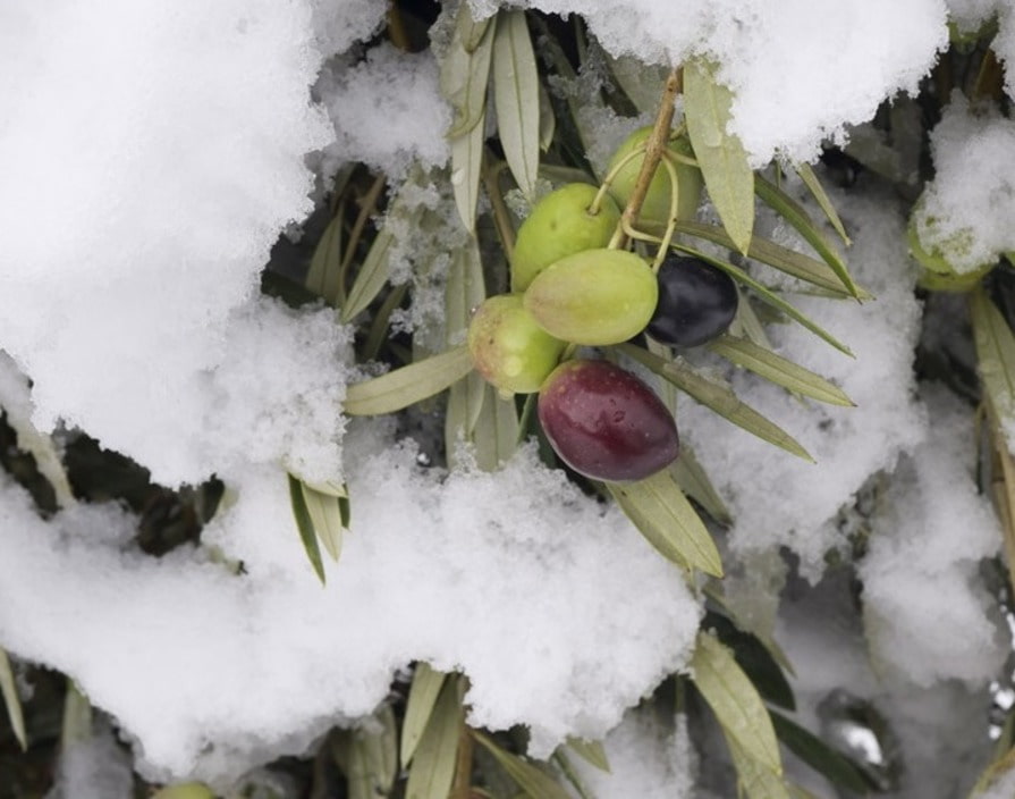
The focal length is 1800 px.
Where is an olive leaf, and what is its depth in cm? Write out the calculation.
Pixel: (777, 258)
Endpoints: (652, 230), (870, 294)
Span in the image = √((870 − 652)² + (294 − 230)²) = 227 px
Actual span ≈ 3.8 cm
Depth = focal length × actual span / span in the image = 1800 × 3.8 / 227 = 30.1 cm
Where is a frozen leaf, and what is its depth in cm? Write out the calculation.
Pixel: (718, 150)
Endpoints: (693, 59), (745, 252)
Span in the image = √((745 − 693)² + (252 − 59)²) = 200 px
Actual span ≈ 3.1 cm
Depth = focal length × actual span / span in the image = 1800 × 3.1 / 200 = 27.9 cm
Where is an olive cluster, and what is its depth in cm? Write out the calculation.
Pixel: (601, 316)
Endpoints: (574, 469), (632, 135)
Span in the image = √((632 − 574)² + (469 − 135)²) = 339 px
Actual span ≈ 5.3 cm
Depth = focal length × actual span / span in the image = 1800 × 5.3 / 339 = 28.1 cm
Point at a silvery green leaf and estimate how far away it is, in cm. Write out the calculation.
Pixel: (718, 398)
Endpoints: (620, 344), (811, 457)
Span in the image = √((811 − 620)² + (457 − 344)²) = 222 px
Actual span ≈ 3.8 cm
Depth = focal length × actual span / span in the image = 1800 × 3.8 / 222 = 30.8 cm
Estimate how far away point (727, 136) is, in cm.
27.6
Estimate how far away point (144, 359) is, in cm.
30.7
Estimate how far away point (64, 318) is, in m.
0.295
